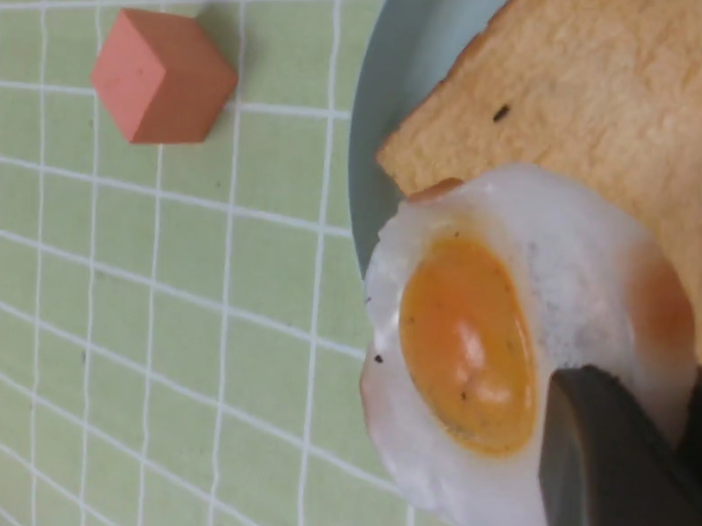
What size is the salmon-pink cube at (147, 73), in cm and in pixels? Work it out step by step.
Physical size ≈ 5.0 cm
Opposite edges: (101, 50), (221, 110)
Size in the image = √((221 - 101)² + (110 - 50)²) = 134 px
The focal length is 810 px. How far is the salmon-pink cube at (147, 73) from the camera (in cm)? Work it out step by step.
Depth = focal length · physical size / size in the image = 810 · 5.0 / 134 = 30.2 cm
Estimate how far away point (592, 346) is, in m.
0.11
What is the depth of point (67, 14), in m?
0.39
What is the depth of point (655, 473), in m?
0.09
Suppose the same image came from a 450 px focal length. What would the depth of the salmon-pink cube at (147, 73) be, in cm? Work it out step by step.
Depth = focal length · physical size / size in the image = 450 · 5.0 / 134 = 16.8 cm
